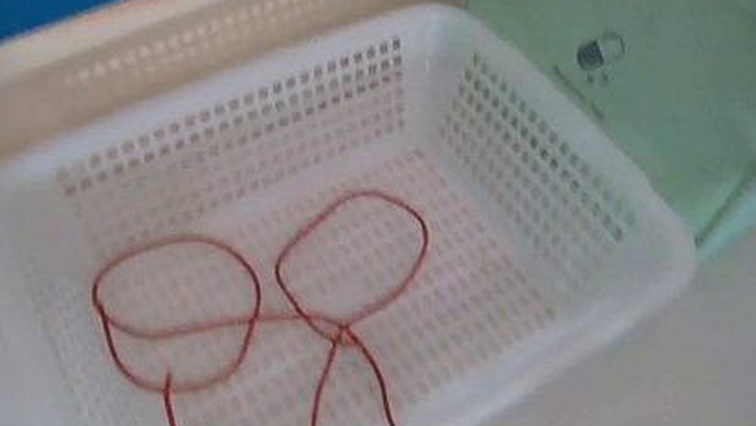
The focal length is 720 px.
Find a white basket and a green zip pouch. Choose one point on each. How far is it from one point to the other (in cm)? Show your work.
White basket: pixel (558, 246), depth ≈ 48.3 cm
Green zip pouch: pixel (716, 17), depth ≈ 37.2 cm
Difference in the image plane ≈ 13.4 cm
Depth difference = 48.3 − 37.2 = 11.1 cm
Total distance = √(difference in the image plane² + depth difference²) = √(13.4² + 11.1²) = 17.4 cm
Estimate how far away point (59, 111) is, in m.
0.51
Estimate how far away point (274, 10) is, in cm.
55.1
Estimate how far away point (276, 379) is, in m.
0.45
